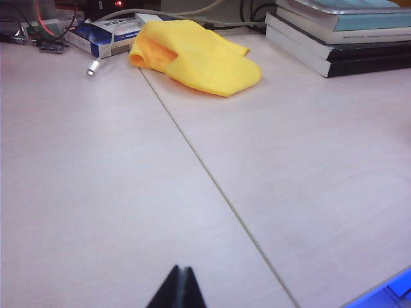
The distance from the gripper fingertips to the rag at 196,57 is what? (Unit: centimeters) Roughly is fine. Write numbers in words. forty centimetres
